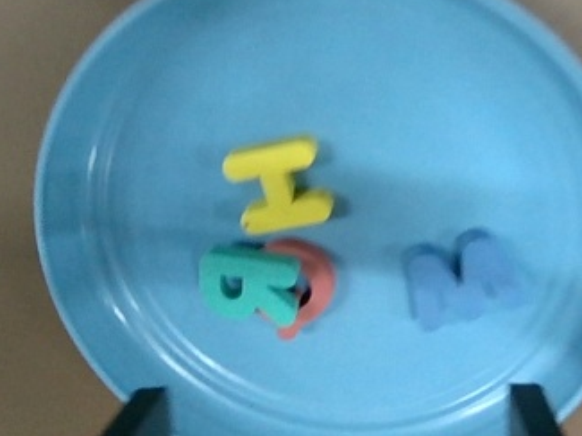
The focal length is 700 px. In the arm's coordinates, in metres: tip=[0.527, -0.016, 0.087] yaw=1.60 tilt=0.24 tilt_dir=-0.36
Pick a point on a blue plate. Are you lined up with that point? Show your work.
Blue plate: at (348, 24)
Going straight down, the gripper lands at: (373, 243)
Offset right in the image ≈ -0.006 m
Offset up in the image ≈ 0.076 m
Image right, in the arm's axes = (cos(yaw), sin(yaw)) = (cos(1.60), sin(1.60)) = (-0.029, 1.000)
Image up, in the arm's axes = (-sin(yaw), cos(yaw)) = (-1.000, -0.029)
Move = offset right * image right + offset up * image up = -0.006 * (-0.029, 1.000) + 0.076 * (-1.000, -0.029) = (-0.076, -0.008) m
Goal = tip + move = (0.527, -0.016) + (-0.076, -0.008) = (0.451, -0.024) m
Length of the move = sqrt((-0.076)^2 + (-0.008)^2) = 0.076 m
Lined up (within 0.02 m)? 0.076 >= 0.02, so no
